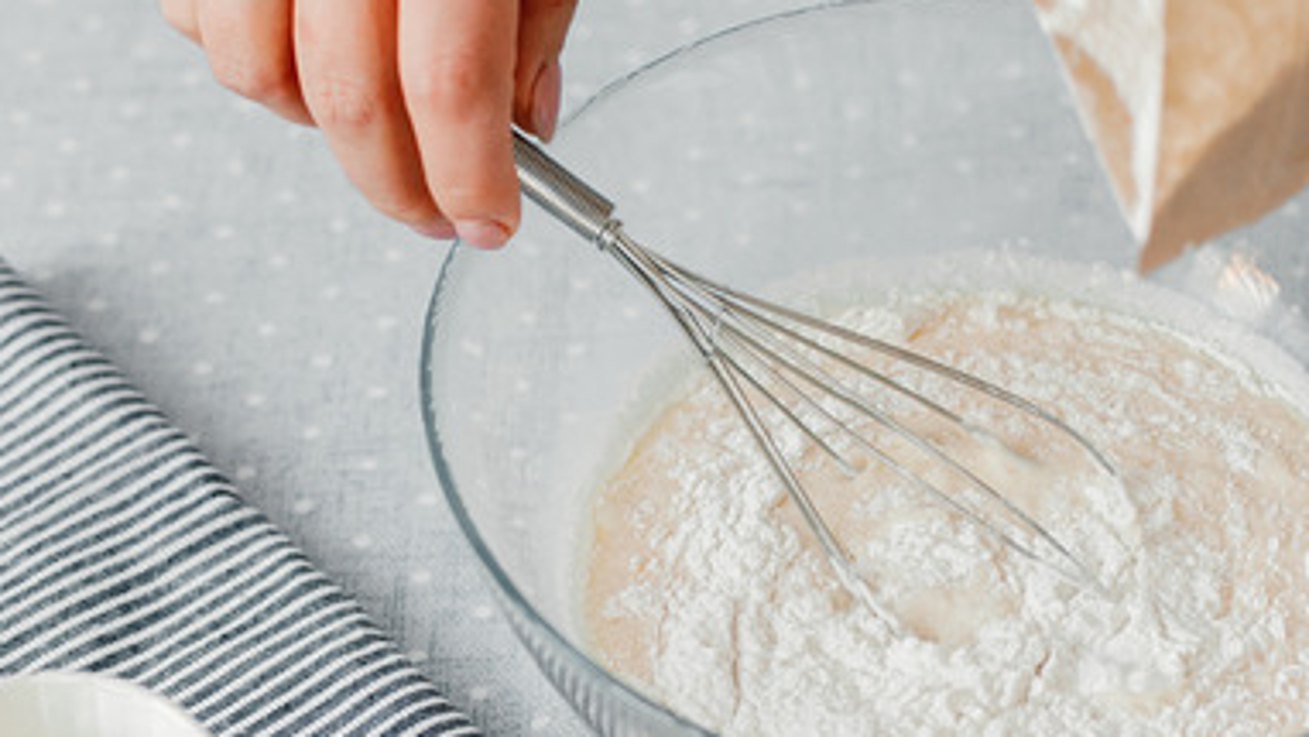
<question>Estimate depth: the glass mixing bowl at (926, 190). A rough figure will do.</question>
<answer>It's roughly 82 cm from the lens.</answer>
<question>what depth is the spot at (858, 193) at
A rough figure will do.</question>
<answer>82 cm or so.</answer>
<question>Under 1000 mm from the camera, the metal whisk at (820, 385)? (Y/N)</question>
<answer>Y</answer>
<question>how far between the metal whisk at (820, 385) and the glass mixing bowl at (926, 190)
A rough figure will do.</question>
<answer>13 cm</answer>
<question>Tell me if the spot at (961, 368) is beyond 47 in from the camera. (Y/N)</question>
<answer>N</answer>
